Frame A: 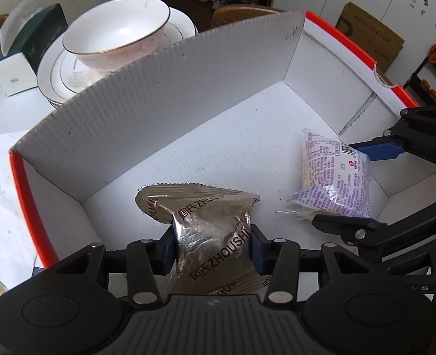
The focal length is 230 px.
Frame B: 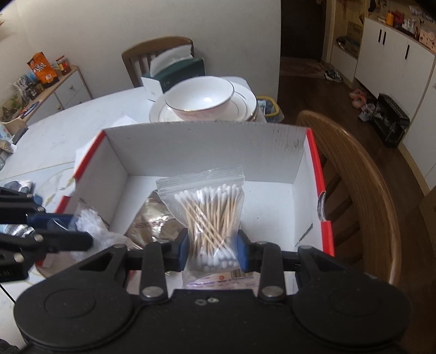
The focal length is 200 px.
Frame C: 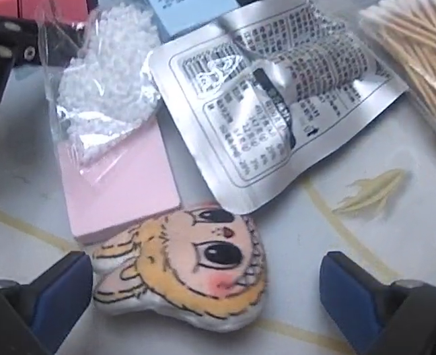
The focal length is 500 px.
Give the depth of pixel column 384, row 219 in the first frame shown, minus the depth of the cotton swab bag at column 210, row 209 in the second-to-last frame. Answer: 0.040 metres
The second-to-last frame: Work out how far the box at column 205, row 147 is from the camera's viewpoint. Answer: 0.260 metres
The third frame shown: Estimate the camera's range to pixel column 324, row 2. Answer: 0.196 metres
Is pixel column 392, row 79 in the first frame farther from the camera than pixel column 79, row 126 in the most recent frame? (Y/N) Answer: Y
